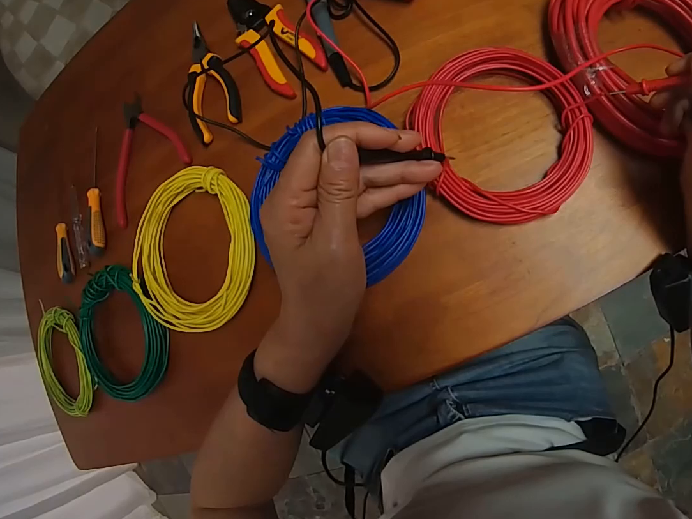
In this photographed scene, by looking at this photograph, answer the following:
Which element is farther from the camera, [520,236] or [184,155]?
[184,155]

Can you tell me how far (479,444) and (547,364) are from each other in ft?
0.442

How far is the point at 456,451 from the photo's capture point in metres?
0.343

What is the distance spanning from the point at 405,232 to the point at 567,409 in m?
0.270

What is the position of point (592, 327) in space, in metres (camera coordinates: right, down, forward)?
(0.628, 0.191, 0.864)

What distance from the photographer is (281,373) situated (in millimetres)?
231

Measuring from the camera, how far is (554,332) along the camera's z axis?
42.4cm

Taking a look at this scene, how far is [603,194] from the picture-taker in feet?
0.794

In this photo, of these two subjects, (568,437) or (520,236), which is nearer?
(520,236)

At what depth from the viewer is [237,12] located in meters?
0.344

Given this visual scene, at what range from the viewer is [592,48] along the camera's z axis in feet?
0.693

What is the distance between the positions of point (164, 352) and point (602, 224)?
398mm

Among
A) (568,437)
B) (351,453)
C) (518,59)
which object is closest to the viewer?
(518,59)

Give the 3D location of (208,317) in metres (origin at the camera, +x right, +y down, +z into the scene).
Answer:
(-0.117, 0.049, 0.313)

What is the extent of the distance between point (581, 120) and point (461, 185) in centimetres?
10.2

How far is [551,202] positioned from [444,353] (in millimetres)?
132

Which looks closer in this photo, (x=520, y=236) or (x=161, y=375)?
(x=520, y=236)

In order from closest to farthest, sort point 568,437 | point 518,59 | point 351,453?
point 518,59, point 568,437, point 351,453

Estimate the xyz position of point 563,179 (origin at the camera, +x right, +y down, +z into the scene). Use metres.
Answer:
(0.148, -0.055, 0.236)

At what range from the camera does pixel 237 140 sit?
33.9 cm

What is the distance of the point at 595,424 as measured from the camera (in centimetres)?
34.4

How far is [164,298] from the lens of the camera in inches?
13.23

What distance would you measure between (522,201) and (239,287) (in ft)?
0.736
